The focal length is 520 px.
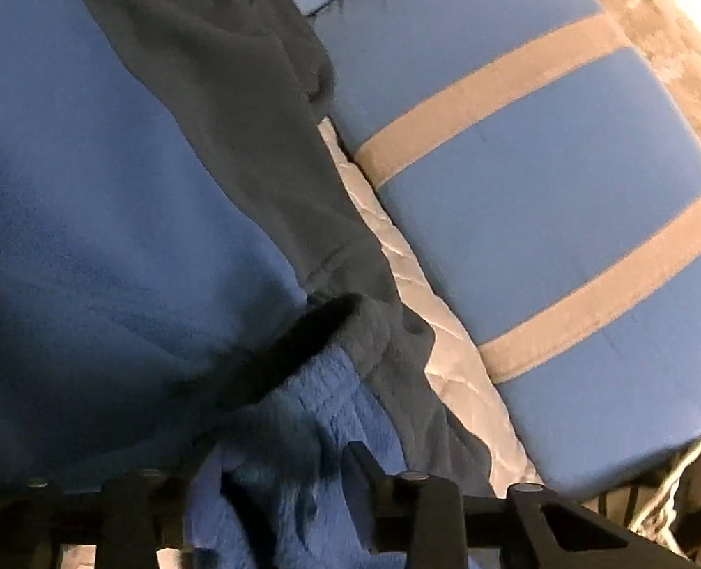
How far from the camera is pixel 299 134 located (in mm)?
319

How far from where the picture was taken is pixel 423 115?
0.478 metres

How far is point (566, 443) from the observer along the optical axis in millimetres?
468

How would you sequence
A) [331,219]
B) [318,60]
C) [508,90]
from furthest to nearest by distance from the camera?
[508,90] > [318,60] > [331,219]

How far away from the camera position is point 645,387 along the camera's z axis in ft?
1.448

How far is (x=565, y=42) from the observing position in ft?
1.478

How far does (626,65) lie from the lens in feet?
1.466

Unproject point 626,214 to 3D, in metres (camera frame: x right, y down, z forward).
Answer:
(0.261, -0.070, 0.441)

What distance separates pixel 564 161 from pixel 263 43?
0.289 meters

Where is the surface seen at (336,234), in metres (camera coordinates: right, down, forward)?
(-0.008, -0.030, 0.308)

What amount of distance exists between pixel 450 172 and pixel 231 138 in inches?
9.55

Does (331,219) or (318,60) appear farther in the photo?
(318,60)

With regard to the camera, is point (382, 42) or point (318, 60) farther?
point (382, 42)

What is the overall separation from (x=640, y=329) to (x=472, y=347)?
0.550 feet

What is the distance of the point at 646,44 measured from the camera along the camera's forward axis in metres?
0.528

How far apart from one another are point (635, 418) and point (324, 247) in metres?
0.361

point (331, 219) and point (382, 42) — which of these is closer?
point (331, 219)

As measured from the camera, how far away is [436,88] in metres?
0.473

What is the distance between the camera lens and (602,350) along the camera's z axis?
0.450 meters

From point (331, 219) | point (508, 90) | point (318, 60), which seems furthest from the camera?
point (508, 90)

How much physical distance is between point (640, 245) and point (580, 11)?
0.807 ft

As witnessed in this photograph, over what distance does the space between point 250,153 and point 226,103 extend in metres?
0.036

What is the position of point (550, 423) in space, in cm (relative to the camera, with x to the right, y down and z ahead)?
(19.8, 13.1, 47.1)
